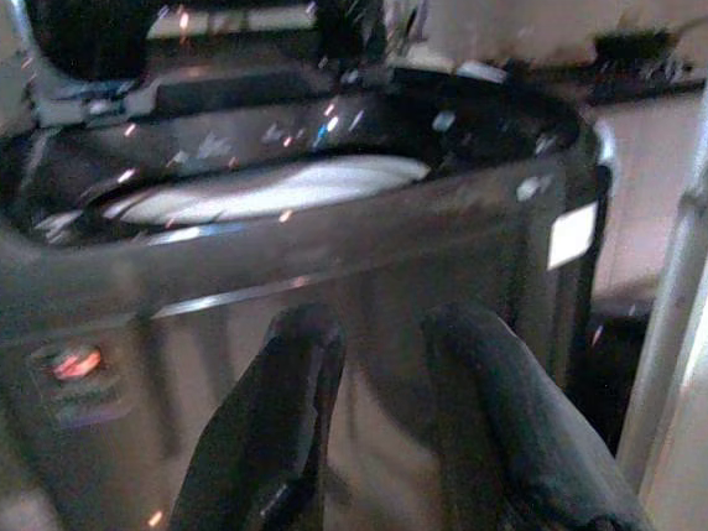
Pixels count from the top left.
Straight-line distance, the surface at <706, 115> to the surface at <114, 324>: 55.4 cm.
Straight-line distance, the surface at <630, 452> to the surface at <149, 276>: 67.9 cm.
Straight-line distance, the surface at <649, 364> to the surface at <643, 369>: 1.3 cm.
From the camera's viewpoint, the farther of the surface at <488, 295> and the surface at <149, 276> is the surface at <488, 295>.
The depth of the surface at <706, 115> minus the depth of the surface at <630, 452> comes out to -20.5 cm.
